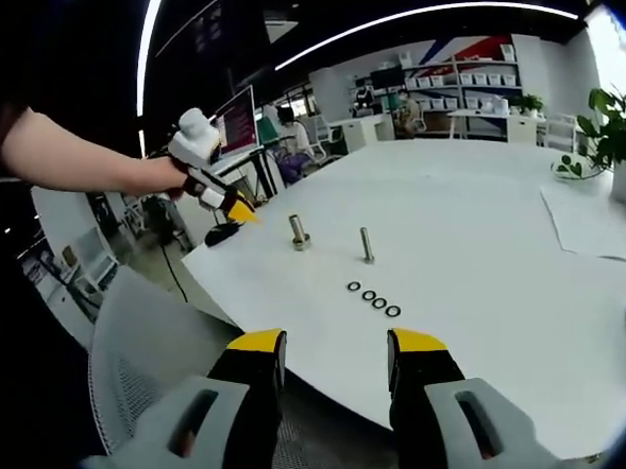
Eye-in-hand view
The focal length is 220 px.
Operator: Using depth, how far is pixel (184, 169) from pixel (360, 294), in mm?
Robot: 314
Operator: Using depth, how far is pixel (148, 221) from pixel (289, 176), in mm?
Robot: 2708
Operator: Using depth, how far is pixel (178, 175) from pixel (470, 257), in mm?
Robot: 452
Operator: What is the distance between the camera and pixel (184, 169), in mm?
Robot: 286
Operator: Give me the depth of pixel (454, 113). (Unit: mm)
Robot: 2289
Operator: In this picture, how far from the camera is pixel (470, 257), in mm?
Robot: 276
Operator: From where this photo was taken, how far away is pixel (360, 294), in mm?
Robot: 295
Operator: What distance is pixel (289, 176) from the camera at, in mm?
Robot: 2610
